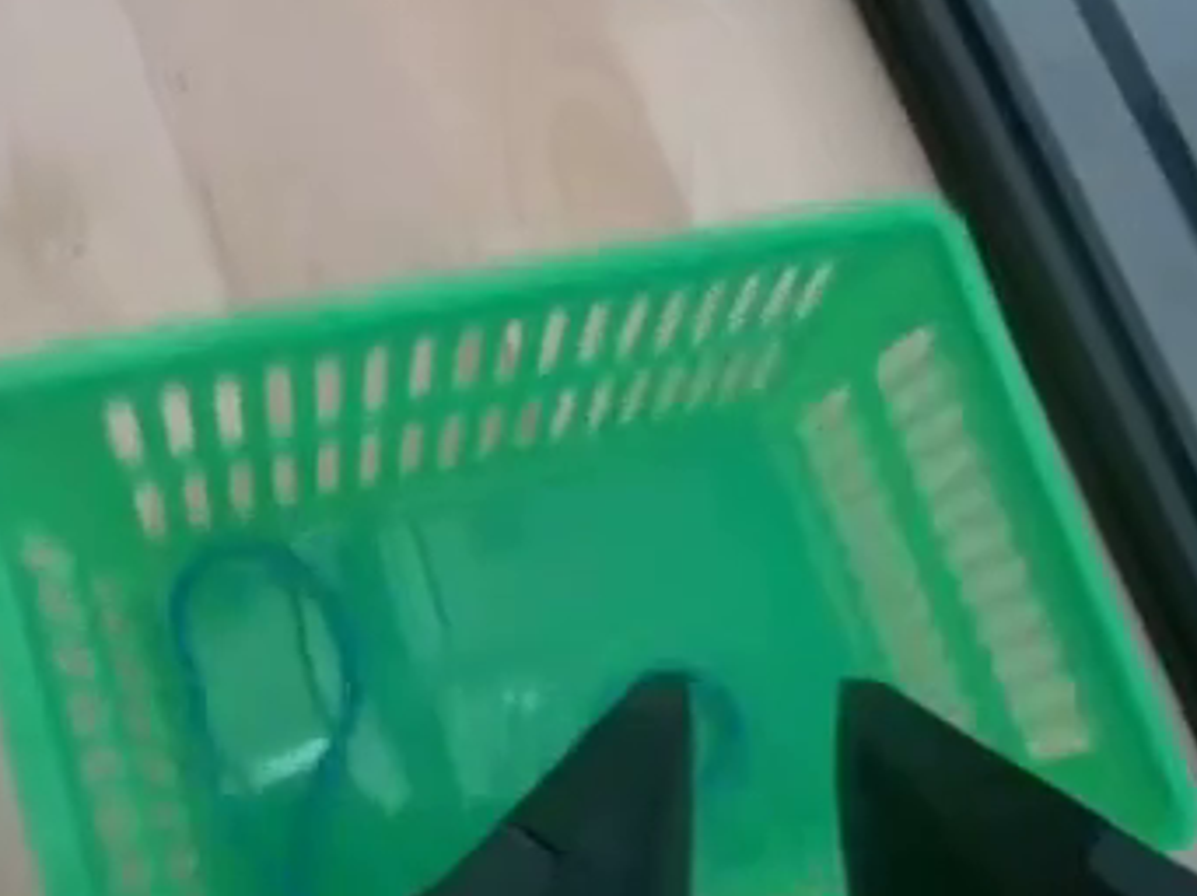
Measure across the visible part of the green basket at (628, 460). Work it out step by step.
Physical size: about 15.5 cm
Edges: (19, 786), (1111, 588)
Size in the image = sqrt((1111 - 19)^2 + (786 - 588)^2) = 1110 px
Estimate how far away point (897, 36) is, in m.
0.269
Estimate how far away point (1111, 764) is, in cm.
18.1
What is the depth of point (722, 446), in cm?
22.4
